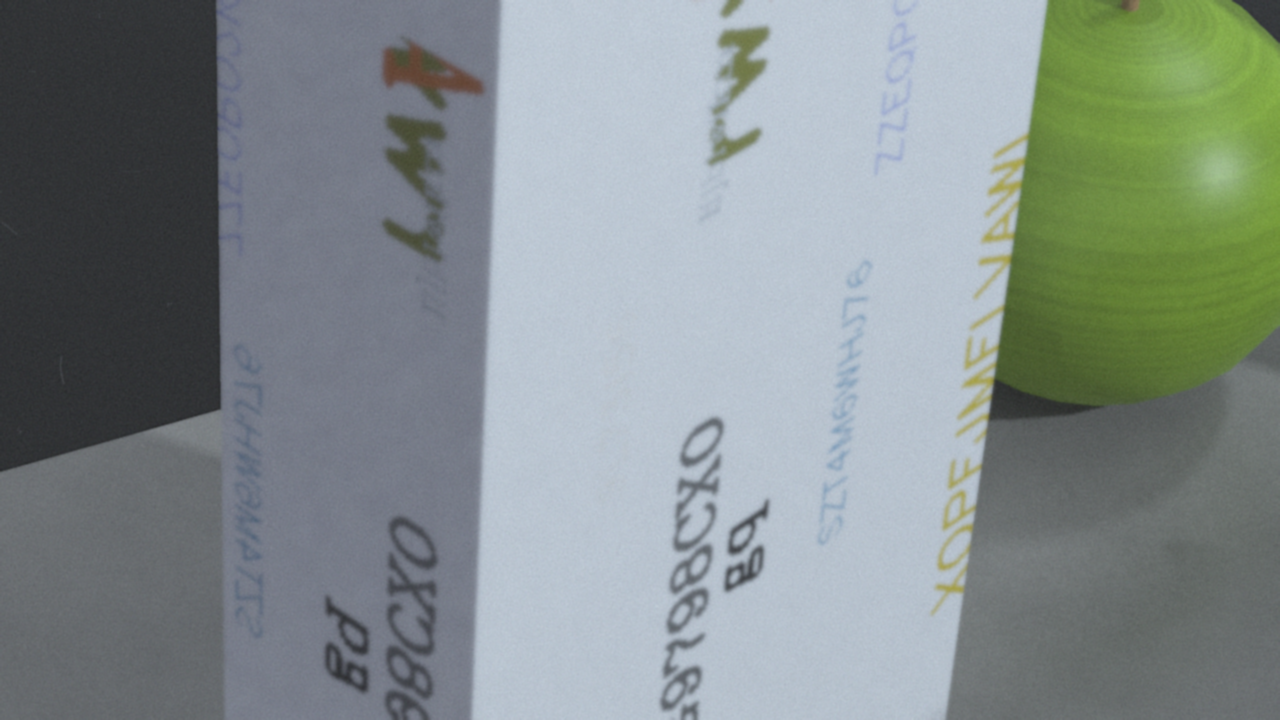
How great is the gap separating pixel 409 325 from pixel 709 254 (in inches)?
1.41

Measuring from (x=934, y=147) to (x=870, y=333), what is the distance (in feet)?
0.077

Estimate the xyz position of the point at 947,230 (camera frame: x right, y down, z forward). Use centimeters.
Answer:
(3.6, -1.5, 44.2)

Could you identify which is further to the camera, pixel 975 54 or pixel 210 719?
pixel 210 719

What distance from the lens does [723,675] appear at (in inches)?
17.70

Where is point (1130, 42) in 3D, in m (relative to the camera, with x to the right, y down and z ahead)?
(0.070, -0.045, 0.541)

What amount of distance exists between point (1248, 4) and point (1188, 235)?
1.406 metres

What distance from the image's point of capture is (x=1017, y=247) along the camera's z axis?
53.8 centimetres

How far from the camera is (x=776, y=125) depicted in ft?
1.323

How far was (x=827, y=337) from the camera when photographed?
0.432m

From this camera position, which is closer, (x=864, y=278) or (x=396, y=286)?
(x=396, y=286)

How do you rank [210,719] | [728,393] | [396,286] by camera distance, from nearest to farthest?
1. [396,286]
2. [728,393]
3. [210,719]

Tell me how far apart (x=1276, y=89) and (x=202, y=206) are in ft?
3.968

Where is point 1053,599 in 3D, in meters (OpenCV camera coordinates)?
(0.058, 0.034, 0.537)

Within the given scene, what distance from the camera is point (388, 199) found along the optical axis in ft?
1.253

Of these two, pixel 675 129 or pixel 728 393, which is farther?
pixel 728 393

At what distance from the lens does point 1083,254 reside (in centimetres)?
53.5

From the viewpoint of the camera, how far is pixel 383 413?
39.8cm

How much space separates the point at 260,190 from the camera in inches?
15.62

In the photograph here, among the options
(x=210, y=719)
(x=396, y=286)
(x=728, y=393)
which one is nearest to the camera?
(x=396, y=286)

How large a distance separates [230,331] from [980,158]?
3.56 inches

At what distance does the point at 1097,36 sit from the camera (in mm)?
542

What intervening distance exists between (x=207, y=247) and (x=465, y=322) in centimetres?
132.5
